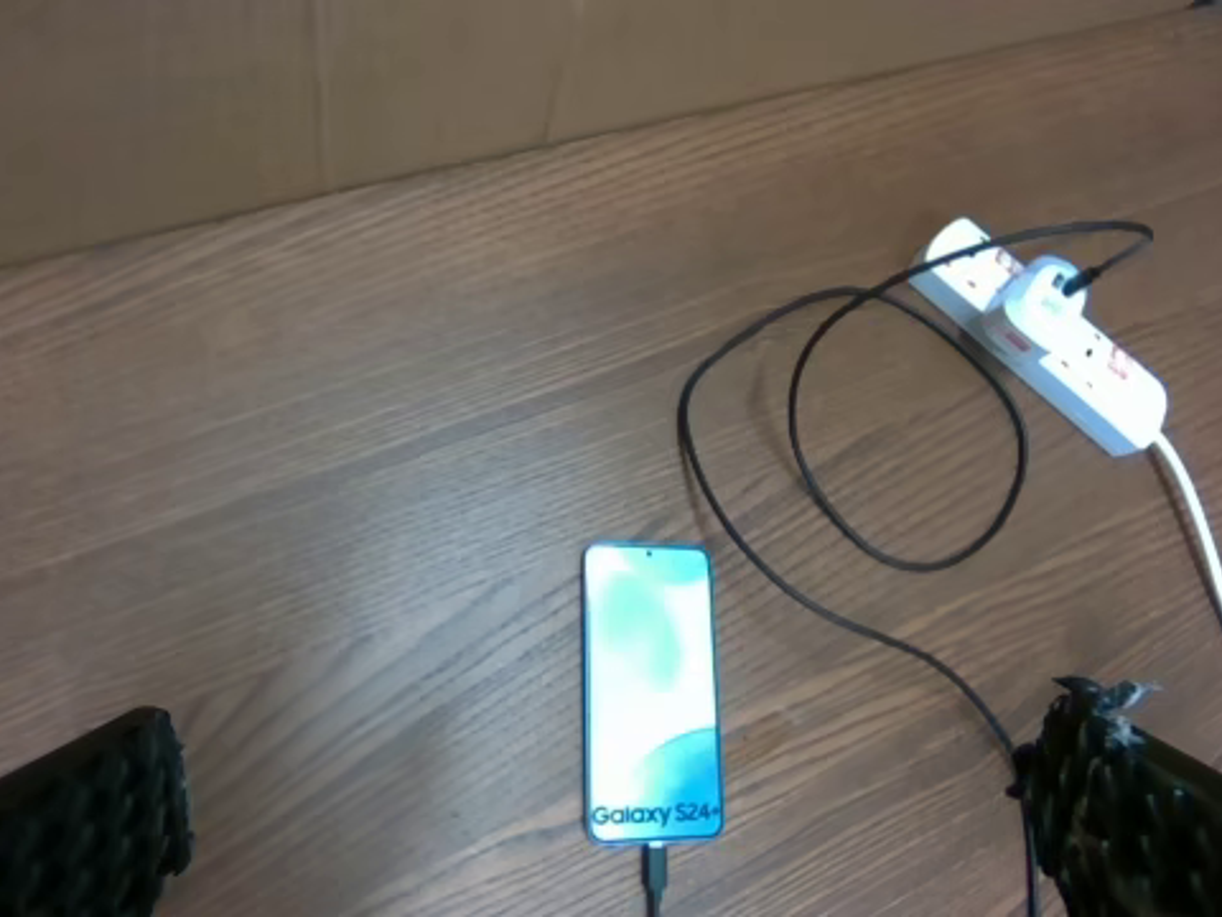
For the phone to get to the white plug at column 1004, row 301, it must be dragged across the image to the right.
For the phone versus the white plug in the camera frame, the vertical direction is down.
